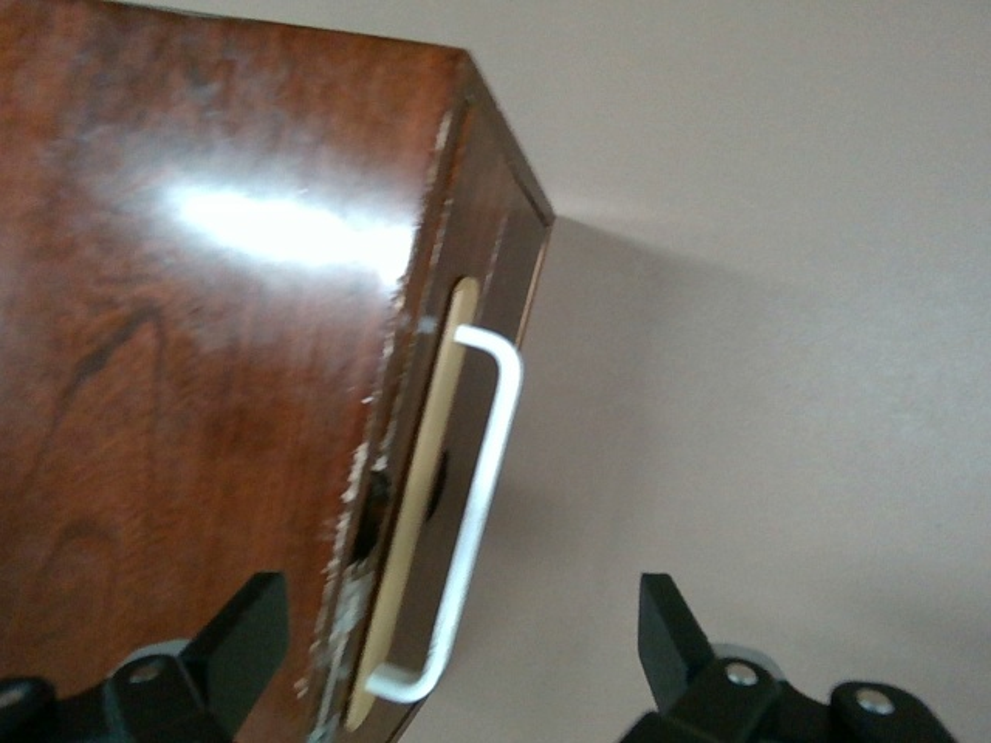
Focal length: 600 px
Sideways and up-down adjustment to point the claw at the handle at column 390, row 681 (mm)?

Approximately 37 mm left and 78 mm down.

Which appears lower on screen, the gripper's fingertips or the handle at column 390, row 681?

In the picture, the handle at column 390, row 681 appears lower than the gripper's fingertips.

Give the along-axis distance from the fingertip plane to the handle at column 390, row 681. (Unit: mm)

That'd be 88 mm.

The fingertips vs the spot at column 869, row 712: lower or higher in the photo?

The fingertips are higher in the photo.

